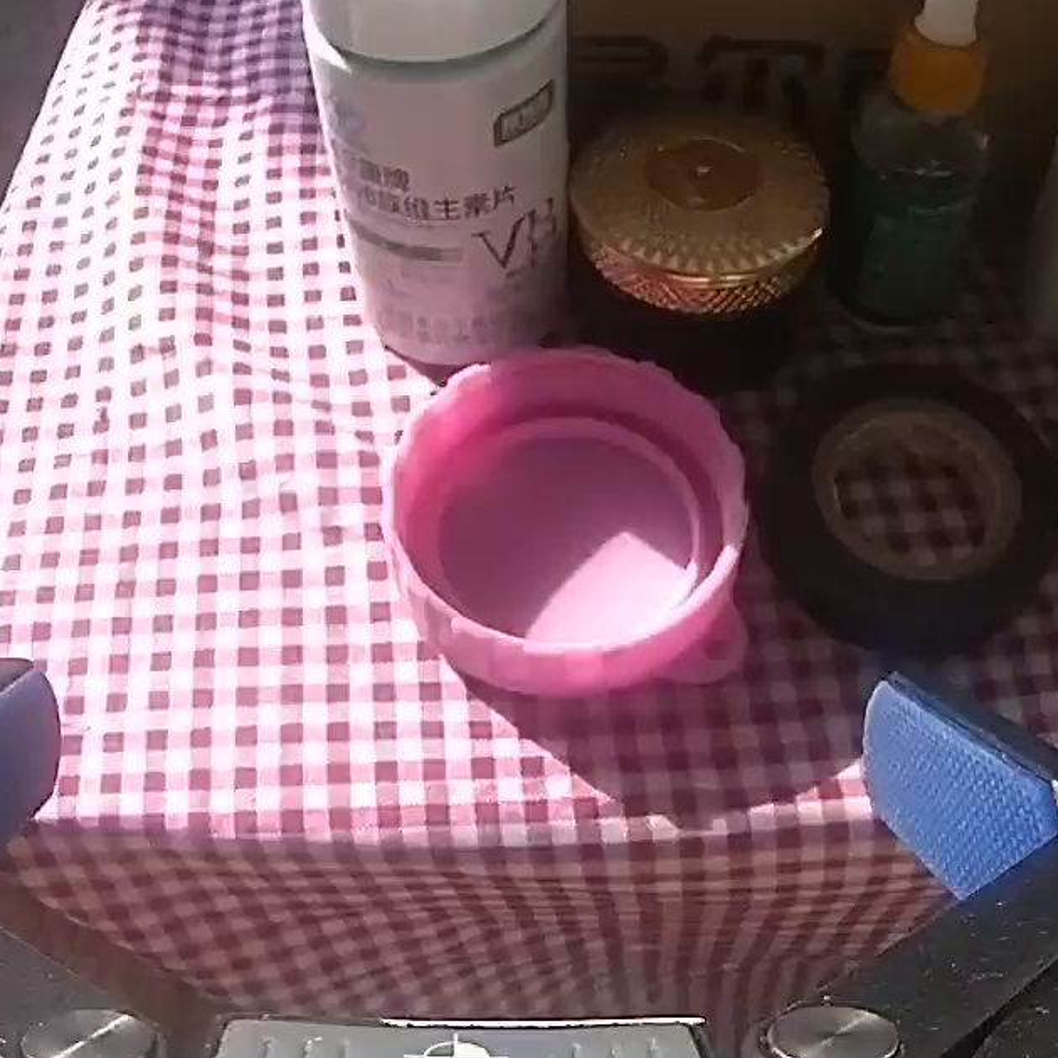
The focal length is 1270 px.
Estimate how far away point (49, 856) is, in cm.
23.0
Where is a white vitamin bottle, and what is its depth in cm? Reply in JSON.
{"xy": [434, 115], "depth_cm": 22.7}
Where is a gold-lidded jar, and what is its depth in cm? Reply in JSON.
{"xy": [698, 241], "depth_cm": 25.0}
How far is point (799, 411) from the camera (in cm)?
25.8
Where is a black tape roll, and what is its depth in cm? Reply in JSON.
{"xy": [914, 510], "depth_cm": 24.3}
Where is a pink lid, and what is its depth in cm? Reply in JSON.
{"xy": [569, 544], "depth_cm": 25.2}
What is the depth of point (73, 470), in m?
0.276
